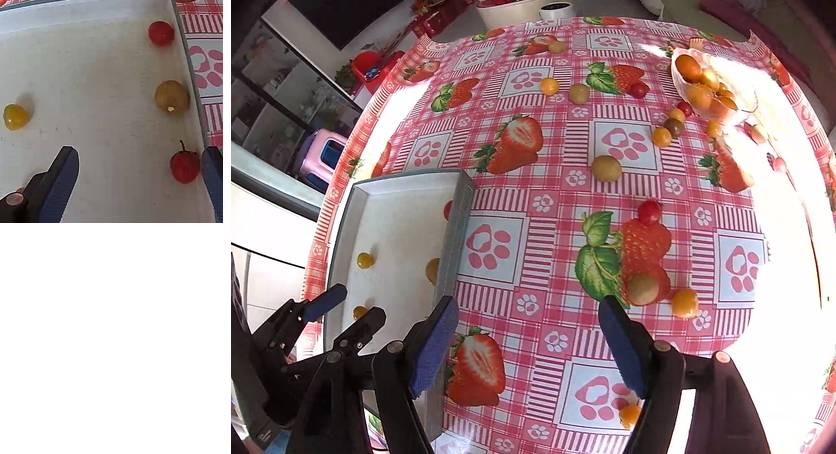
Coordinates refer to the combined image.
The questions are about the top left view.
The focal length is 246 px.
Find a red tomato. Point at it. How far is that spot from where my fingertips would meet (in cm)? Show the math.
Where the fingertips would meet: pixel (139, 151), depth ≈ 13.1 cm
Red tomato: pixel (160, 33), depth ≈ 21.9 cm
Ahead = object depth - fingertip depth = 21.9 - 13.1 = 8.8 cm
Right of the fingertips ≈ 1.9 cm
Down from the fingertips ≈ -8.4 cm
Total distance = √(ahead² + right² + down²) = √(8.8² + 1.9² + (-8.4)²) = 12.3 cm
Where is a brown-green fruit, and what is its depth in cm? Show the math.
Location: (171, 97)
Edge pixels: (169, 112), (176, 81)
Size in pixels = √((176 - 169)² + (112 - 81)²) = 32 px
Physical size ≈ 2.5 cm
Depth = focal length · physical size / size in pixels = 246 · 2.5 / 32 = 19.2 cm
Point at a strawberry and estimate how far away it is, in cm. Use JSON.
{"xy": [184, 166], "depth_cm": 16.9}
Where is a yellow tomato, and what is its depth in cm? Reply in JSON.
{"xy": [14, 117], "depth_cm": 18.1}
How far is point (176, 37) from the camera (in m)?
0.213
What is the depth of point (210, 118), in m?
0.204
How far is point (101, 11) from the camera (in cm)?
23.5
